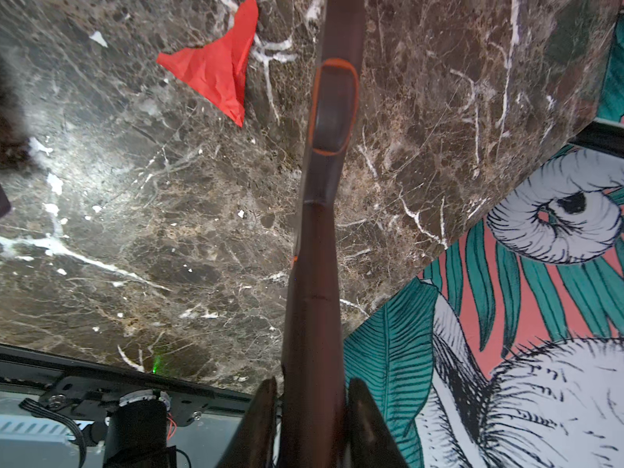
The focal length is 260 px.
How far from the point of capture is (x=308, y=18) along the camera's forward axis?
0.667ft

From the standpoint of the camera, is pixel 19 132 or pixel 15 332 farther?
pixel 15 332

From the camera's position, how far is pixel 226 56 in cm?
19.4

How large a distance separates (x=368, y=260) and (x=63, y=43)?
0.353m

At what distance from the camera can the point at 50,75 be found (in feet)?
0.537

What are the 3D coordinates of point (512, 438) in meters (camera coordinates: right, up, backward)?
(0.272, -0.259, -0.349)

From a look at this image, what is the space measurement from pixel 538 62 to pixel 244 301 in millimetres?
441

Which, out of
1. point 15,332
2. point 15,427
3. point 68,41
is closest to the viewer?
point 68,41

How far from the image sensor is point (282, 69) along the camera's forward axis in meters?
0.214

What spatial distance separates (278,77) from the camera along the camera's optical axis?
0.216m

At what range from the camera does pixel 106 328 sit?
10.55 inches

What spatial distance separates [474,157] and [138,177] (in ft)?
1.290

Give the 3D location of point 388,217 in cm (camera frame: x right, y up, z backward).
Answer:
(10.3, 2.0, -35.4)

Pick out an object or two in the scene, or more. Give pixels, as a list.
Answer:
- brush (333, 105)

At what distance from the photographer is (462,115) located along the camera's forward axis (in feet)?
1.032

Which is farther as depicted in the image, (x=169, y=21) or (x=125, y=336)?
(x=125, y=336)

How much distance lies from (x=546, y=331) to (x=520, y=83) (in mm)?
325

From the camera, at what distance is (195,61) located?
7.43 inches
